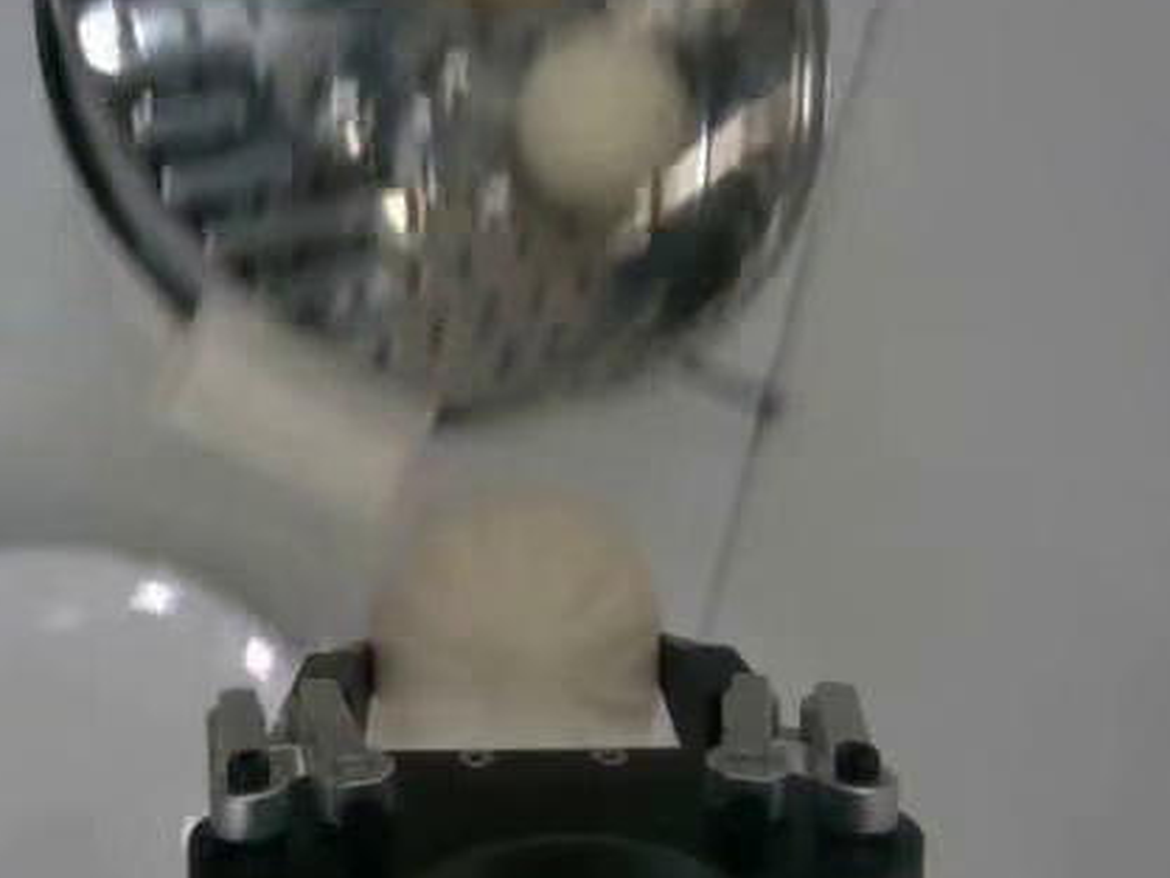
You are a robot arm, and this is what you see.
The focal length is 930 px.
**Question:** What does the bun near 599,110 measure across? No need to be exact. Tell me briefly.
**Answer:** Side to side, the width of the bun near 599,110 is about 69 millimetres.

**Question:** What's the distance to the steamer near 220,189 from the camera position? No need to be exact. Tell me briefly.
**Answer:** The range from the camera to the steamer near 220,189 is 343 millimetres.

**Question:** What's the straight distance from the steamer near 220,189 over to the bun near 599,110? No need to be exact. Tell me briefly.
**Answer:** The 3D distance between the steamer near 220,189 and the bun near 599,110 comes to 147 millimetres.

